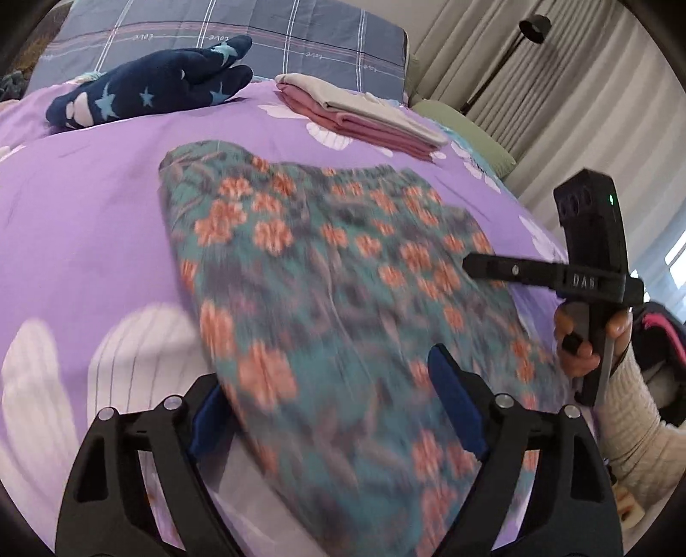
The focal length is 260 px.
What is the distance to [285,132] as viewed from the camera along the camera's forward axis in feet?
0.81

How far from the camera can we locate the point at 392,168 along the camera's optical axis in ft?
0.91

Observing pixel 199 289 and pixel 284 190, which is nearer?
pixel 199 289

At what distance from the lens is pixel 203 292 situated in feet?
0.33

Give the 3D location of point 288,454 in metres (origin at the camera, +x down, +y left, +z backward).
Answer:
(0.061, 0.018, -0.076)

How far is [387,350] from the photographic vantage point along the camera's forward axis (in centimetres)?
12.2

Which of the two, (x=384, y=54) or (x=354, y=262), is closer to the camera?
(x=354, y=262)

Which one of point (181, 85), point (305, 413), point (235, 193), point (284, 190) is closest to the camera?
point (305, 413)

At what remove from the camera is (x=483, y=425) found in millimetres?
62

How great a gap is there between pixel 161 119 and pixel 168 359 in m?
0.25

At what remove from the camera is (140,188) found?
13.4cm

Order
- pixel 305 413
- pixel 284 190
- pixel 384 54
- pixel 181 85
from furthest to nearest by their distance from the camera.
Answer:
pixel 384 54
pixel 181 85
pixel 284 190
pixel 305 413

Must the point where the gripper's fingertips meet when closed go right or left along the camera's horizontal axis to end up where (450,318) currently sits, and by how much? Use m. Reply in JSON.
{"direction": "right", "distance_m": 0.069}

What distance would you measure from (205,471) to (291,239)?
12.0 cm

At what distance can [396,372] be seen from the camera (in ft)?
0.38

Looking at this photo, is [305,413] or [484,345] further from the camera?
[484,345]

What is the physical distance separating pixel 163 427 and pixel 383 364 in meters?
0.09

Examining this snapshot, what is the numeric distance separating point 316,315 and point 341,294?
2.2 centimetres

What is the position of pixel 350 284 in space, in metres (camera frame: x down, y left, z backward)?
(0.003, -0.006, -0.140)

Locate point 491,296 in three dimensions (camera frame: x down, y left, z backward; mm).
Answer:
(14, -120, -183)

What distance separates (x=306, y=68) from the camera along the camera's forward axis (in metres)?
0.72

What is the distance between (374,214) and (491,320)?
11.8 cm

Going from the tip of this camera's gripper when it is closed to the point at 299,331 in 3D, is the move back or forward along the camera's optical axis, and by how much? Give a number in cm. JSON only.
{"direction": "back", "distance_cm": 2.4}

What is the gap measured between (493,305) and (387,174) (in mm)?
164

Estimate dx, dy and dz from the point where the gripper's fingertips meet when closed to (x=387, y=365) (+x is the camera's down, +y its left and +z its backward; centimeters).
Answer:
(0.5, -2.2, 1.4)

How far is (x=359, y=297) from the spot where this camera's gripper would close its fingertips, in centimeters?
2.8

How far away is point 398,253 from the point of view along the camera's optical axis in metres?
0.17
